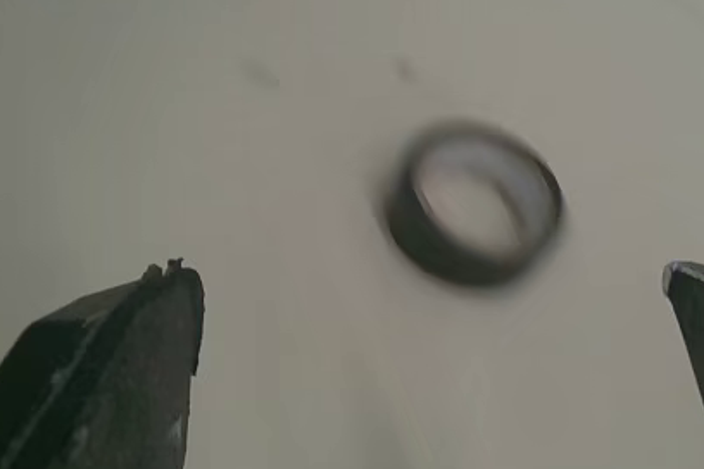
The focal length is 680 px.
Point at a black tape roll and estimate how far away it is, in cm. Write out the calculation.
Location: (477, 149)
Endpoints: (396, 175), (555, 238)
Size in the image = √((555 − 396)² + (238 − 175)²) = 171 px
Actual size ≈ 4.9 cm
Depth = focal length × actual size ÷ size in the image = 680 × 4.9 ÷ 171 = 19.5 cm
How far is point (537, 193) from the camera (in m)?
0.204
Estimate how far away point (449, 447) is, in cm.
16.0
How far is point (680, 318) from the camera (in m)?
0.098
